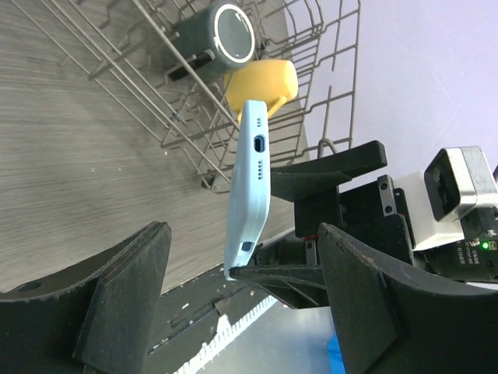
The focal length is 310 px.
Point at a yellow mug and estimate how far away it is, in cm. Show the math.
Pixel: (268, 81)
Edge pixels: (227, 93), (297, 84)
Size in the image = sqrt((297 - 227)^2 + (93 - 84)^2) = 71 px
Real size ≈ 11.2 cm
Distance from the camera = focal length * real size / size in the image = 310 * 11.2 / 71 = 48.9 cm
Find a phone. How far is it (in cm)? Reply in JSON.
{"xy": [251, 188], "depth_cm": 14.5}
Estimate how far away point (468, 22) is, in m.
0.658
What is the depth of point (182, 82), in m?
0.467
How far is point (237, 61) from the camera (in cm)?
39.5
